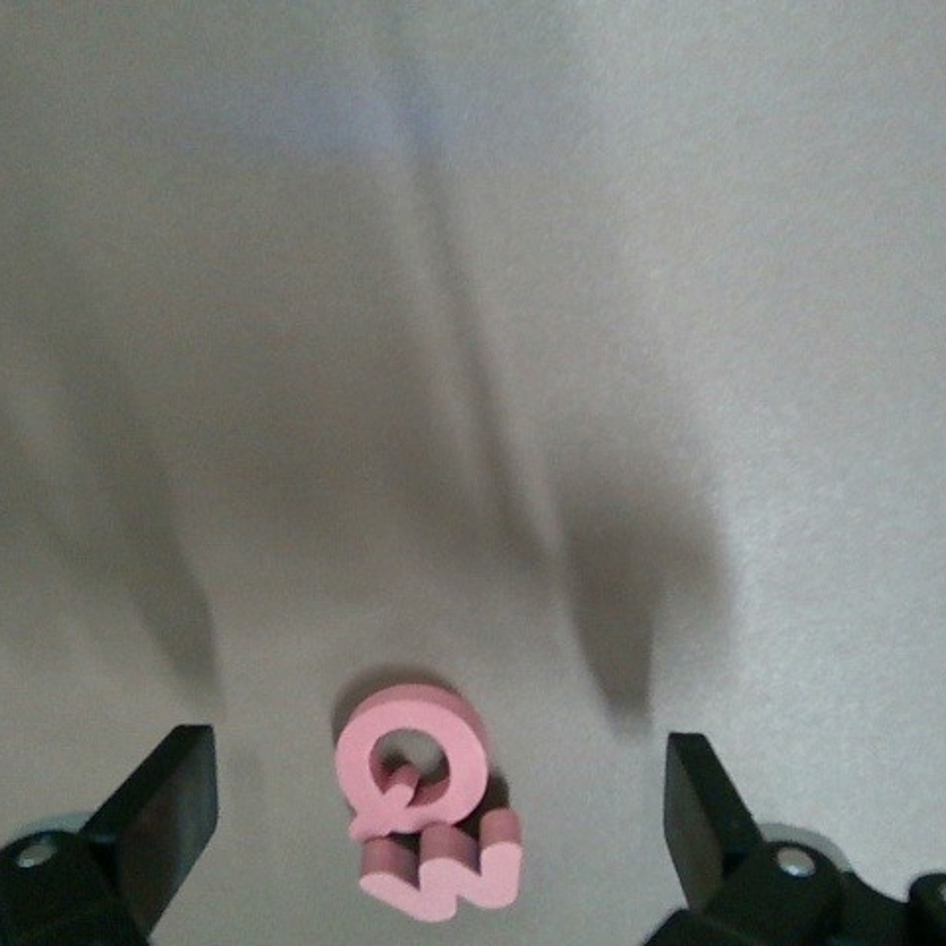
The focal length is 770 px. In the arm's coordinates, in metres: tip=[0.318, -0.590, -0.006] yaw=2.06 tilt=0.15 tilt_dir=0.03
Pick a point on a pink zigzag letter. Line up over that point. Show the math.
Pink zigzag letter: at (426, 885)
Spot straight below the gripper: (443, 770)
Offset right in the picture ~ -0.003 m
Offset up in the picture ~ -0.022 m
Picture right, in the arm's axes = (cos(yaw), sin(yaw)) = (cos(2.06), sin(2.06)) = (-0.470, 0.883)
Picture up, in the arm's axes = (-sin(yaw), cos(yaw)) = (-0.883, -0.470)
Move = offset right * picture right + offset up * picture up = -0.003 * (-0.470, 0.883) + (-0.022) * (-0.883, -0.470) = (0.021, 0.008) m
Goal = tip + move = (0.318, -0.590) + (0.021, 0.008) = (0.339, -0.582) m
Distance to move = sqrt(0.021**2 + 0.008**2) = 0.022 m
Already lined up (within 0.02 m)? 0.022 >= 0.02, so no
